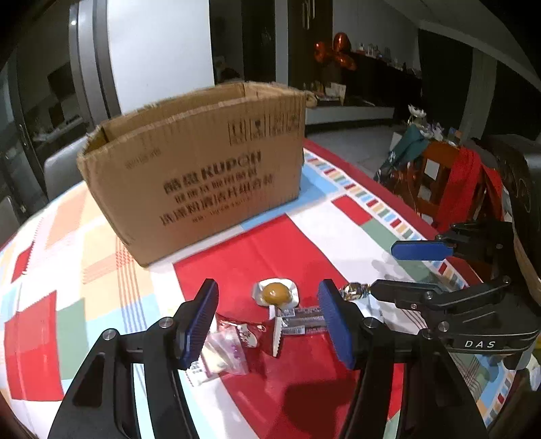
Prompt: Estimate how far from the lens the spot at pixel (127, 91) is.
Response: About 30.4 inches.

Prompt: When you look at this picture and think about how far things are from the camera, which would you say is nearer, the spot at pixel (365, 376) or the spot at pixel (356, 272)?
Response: It's the spot at pixel (365, 376).

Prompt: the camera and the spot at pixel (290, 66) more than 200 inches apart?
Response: Nope.

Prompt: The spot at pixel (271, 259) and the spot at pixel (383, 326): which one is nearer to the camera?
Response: That would be the spot at pixel (383, 326).

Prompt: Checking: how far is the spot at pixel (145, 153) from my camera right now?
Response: Approximately 5.5 inches.

